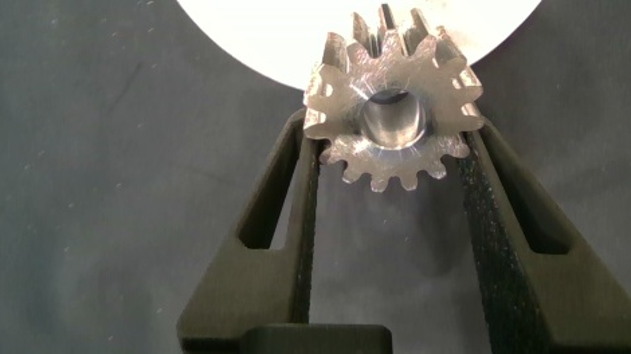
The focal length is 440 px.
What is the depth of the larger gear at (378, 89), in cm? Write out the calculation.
Physical size ~ 4.5 cm
Endpoints: (334, 33), (445, 173)
Size in pixels = sqrt((445 - 334)**2 + (173 - 33)**2) = 179 px
Depth = focal length * physical size / size in pixels = 440 * 4.5 / 179 = 11.1 cm
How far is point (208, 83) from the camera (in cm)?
16.0
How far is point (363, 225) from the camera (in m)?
0.188
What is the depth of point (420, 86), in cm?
9.9
